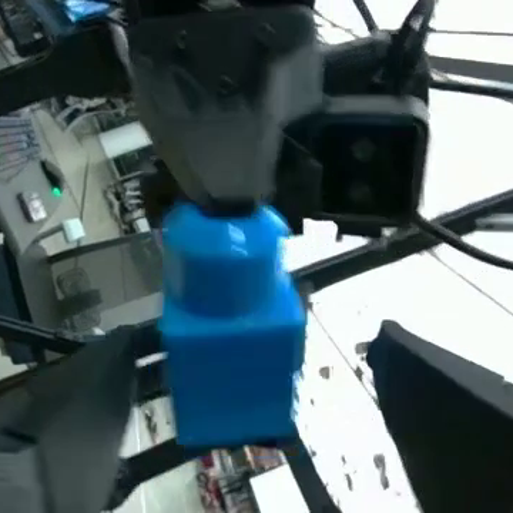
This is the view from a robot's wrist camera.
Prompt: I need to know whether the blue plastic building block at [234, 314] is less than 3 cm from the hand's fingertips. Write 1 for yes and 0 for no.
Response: 1

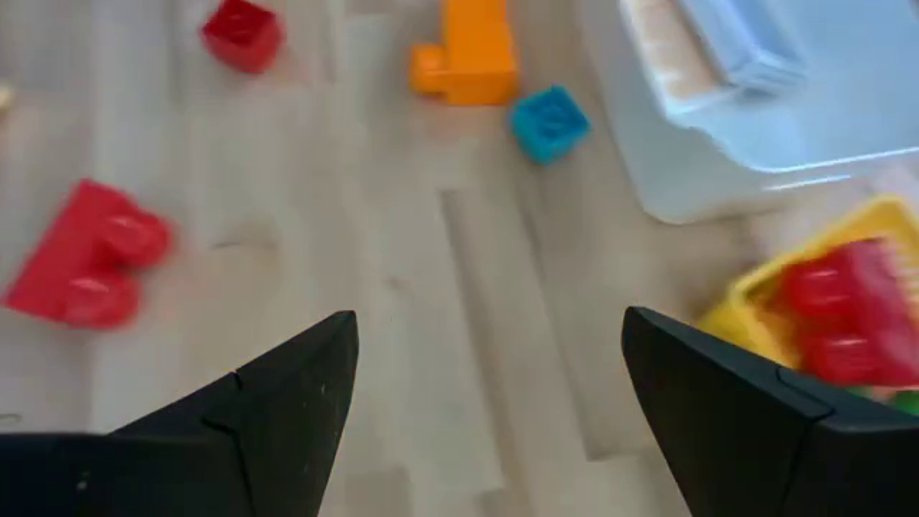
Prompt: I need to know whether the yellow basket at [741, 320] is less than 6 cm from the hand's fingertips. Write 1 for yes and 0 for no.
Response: 0

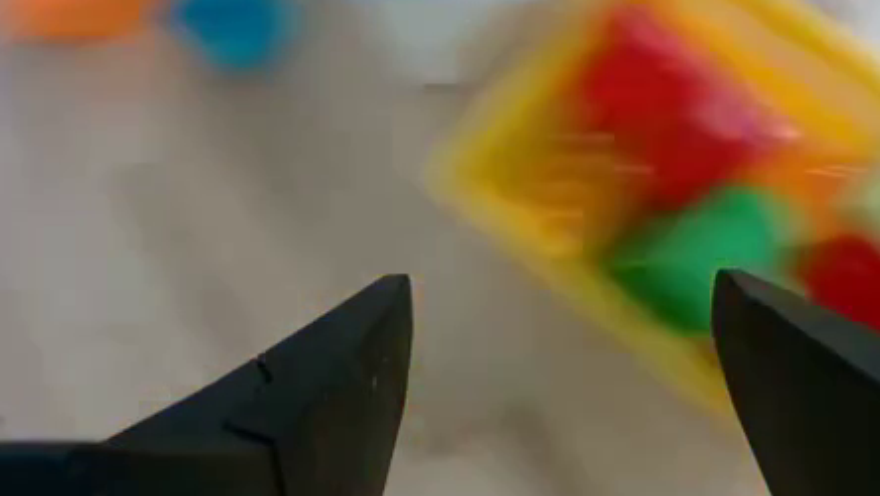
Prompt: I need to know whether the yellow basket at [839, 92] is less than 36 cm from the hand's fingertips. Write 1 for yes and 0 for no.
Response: 1

